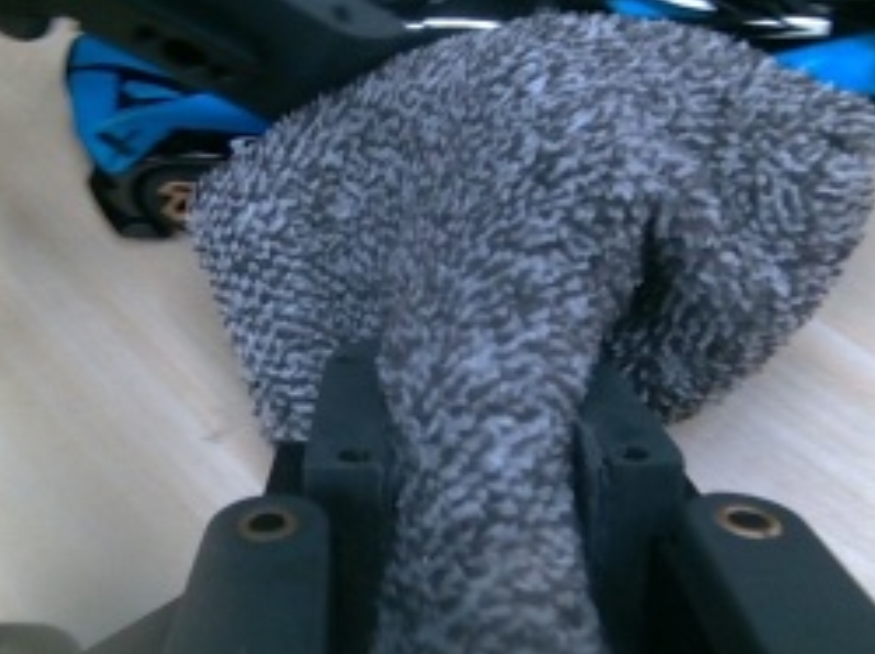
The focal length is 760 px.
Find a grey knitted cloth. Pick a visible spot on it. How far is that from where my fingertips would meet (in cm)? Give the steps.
Where the fingertips would meet: at (455, 400), depth ≈ 11.2 cm
Grey knitted cloth: at (530, 236), depth ≈ 7.2 cm
Ahead = object depth - fingertip depth = 7.2 - 11.2 = -4.0 cm
Right of the fingertips ≈ 0.4 cm
Down from the fingertips ≈ -1.8 cm
Straight-line distance = √(ahead² + right² + down²) = √((-4.0)² + 0.4² + (-1.8)²) = 4.4 cm
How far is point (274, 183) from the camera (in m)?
0.093
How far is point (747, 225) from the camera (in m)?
0.078
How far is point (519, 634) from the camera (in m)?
0.064
